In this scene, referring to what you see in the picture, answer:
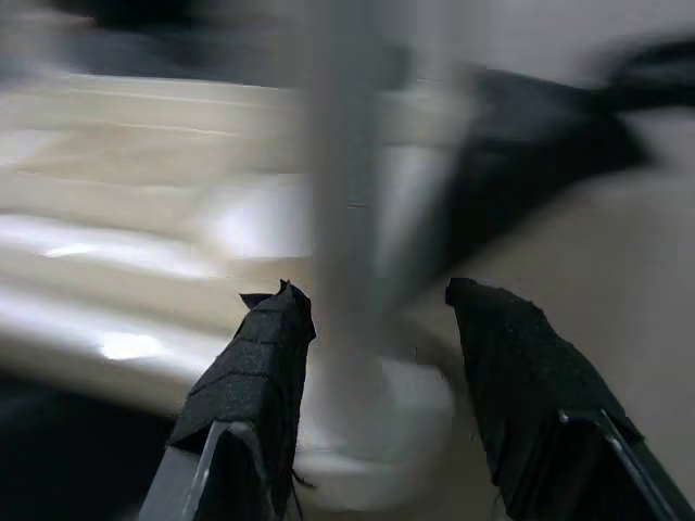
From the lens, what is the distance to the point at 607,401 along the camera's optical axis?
6.5 cm

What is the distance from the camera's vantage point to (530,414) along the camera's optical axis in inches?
2.64

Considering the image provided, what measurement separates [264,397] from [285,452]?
0.050 ft

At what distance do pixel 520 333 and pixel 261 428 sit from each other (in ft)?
0.15

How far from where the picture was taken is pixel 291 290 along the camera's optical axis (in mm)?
97

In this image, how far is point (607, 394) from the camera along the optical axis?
0.07m

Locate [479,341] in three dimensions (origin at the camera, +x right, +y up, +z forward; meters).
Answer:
(0.025, -0.015, 0.084)

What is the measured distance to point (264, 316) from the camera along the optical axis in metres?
0.08

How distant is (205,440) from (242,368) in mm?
13

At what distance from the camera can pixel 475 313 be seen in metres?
0.09

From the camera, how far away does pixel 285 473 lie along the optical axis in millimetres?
77

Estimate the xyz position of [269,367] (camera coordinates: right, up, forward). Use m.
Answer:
(-0.013, -0.017, 0.072)

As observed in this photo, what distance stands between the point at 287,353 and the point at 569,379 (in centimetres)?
4.6

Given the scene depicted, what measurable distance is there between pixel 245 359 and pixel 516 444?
0.150 feet

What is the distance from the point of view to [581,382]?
0.219 ft

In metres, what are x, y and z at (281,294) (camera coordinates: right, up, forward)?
(-0.015, -0.007, 0.097)

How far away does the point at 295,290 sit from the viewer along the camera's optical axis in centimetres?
9.7

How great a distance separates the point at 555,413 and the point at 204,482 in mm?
49
